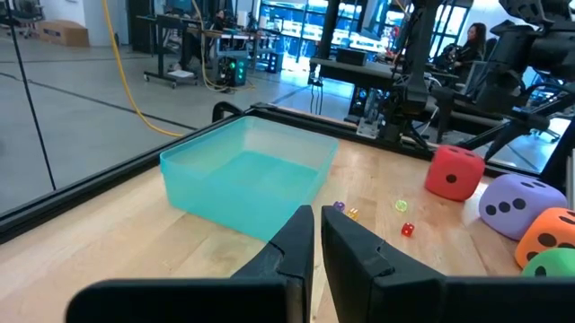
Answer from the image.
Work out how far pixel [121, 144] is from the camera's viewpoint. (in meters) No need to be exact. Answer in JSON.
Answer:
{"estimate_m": 2.46}
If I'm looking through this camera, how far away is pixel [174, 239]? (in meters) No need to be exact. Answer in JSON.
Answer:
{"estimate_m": 0.32}
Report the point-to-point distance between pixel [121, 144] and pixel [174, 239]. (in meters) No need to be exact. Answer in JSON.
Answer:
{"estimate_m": 2.51}
